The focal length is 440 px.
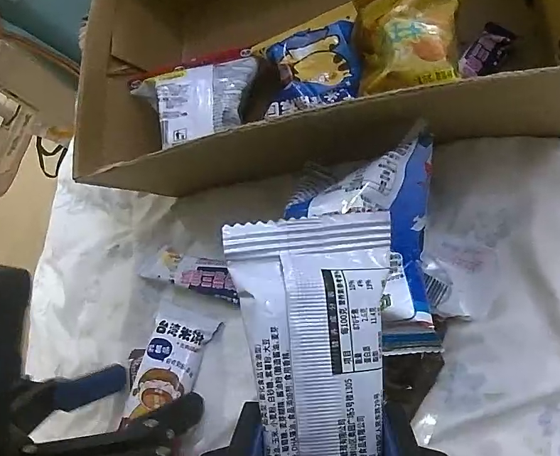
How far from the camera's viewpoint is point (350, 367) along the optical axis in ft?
0.340

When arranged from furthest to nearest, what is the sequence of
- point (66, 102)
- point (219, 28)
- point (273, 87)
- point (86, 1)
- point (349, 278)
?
point (66, 102) > point (86, 1) > point (219, 28) > point (273, 87) > point (349, 278)

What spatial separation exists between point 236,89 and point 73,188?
244mm

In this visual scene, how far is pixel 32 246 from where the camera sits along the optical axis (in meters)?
1.476

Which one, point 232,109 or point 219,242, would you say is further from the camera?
point 219,242

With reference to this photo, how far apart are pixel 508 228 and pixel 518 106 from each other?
2.42 inches

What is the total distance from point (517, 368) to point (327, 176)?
14.9 centimetres

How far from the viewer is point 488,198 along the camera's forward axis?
207 mm

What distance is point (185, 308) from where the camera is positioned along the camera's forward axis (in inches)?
11.02

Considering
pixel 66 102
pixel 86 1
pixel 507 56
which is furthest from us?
pixel 66 102

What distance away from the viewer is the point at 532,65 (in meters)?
0.218

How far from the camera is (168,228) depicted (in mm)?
315

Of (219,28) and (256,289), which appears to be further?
(219,28)

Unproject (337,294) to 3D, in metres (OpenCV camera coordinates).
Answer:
(0.014, 0.016, 0.106)

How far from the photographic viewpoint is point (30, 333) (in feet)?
1.242

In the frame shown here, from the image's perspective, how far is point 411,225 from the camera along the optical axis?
0.618 ft

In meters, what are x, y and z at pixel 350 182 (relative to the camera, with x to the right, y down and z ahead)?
(0.030, -0.020, 0.189)

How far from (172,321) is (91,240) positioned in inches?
6.02

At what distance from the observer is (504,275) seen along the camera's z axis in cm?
18.8

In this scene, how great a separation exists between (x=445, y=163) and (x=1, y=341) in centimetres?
22.4

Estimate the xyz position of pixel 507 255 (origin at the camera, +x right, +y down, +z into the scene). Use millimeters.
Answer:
(109, 10, 191)

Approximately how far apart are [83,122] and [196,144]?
0.103 metres

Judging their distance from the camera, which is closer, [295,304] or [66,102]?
[295,304]
